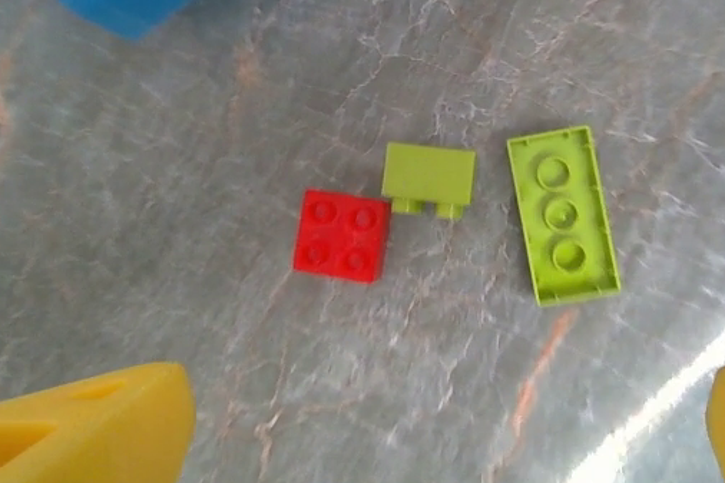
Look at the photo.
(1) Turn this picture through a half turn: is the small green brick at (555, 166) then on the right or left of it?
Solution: Left.
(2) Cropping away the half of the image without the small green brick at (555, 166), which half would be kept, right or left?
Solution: Right.
